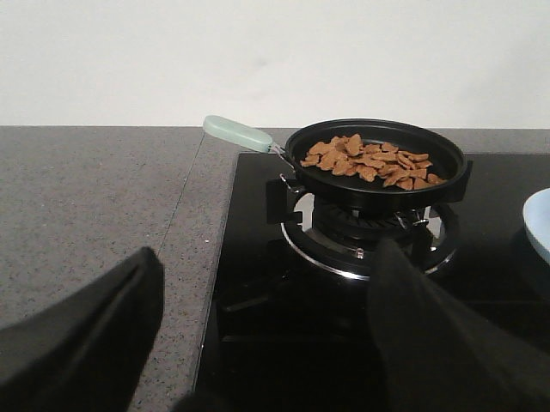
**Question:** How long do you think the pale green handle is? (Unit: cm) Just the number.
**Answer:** 6.4

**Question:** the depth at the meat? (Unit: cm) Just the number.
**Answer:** 40.5

